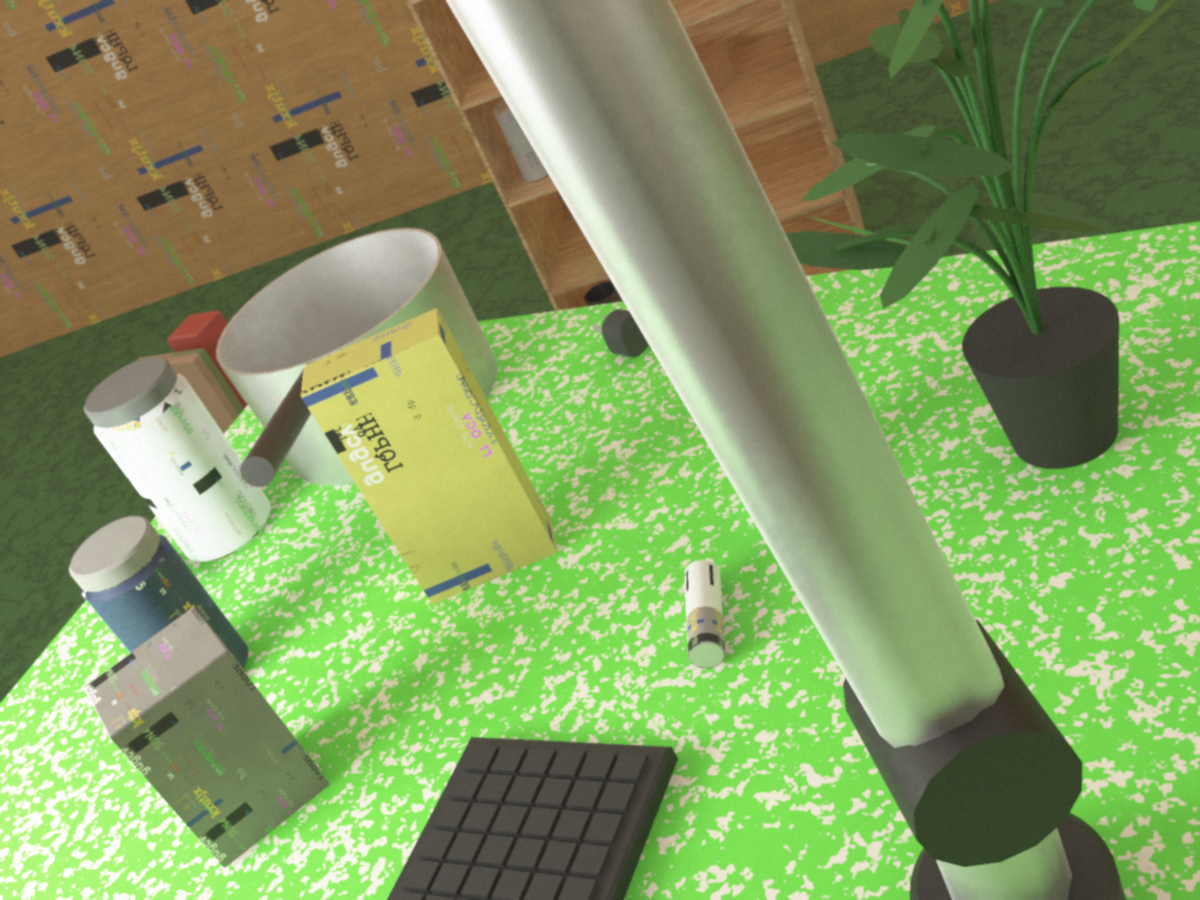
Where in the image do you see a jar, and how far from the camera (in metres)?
(144, 585), 0.874 metres

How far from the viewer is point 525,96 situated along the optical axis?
34.4 cm

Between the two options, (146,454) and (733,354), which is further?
(146,454)

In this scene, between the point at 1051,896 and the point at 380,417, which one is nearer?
the point at 1051,896

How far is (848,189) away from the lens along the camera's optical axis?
7.563 feet

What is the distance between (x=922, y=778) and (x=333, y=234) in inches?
123.86

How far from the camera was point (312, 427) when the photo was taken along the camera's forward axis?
105.6 cm

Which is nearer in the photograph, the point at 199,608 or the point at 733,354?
the point at 733,354

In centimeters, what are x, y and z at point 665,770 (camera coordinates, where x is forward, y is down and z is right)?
(71.4, 16.7, 3.4)

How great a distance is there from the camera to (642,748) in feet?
2.380

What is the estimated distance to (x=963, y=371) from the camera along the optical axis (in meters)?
0.897

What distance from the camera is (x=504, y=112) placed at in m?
2.184

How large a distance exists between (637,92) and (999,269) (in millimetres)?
454

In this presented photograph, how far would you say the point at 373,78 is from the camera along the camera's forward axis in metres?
3.201

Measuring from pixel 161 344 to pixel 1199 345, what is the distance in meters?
2.898

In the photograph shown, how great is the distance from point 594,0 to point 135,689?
0.559m

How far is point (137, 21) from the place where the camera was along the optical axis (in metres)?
3.148

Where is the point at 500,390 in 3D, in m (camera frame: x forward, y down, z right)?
(1.114, -0.048, -0.081)
